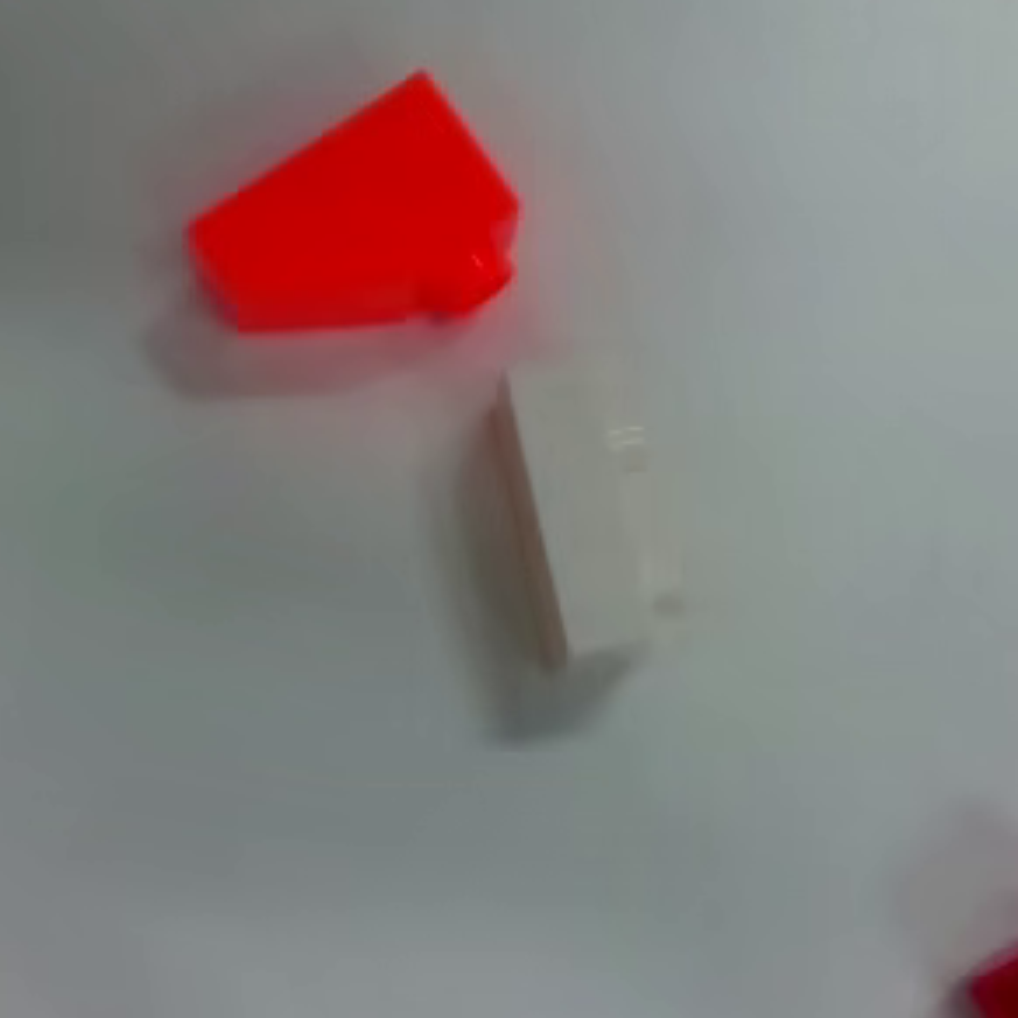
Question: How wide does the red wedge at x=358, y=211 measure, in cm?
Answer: 2.3 cm

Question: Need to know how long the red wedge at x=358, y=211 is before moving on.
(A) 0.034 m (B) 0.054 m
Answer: A

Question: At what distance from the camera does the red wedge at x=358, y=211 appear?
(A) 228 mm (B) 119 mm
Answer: A

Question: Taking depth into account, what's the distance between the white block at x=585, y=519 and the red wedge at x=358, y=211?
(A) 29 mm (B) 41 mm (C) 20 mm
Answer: B

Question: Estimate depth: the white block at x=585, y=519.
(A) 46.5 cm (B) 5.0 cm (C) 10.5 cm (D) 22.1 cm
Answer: D

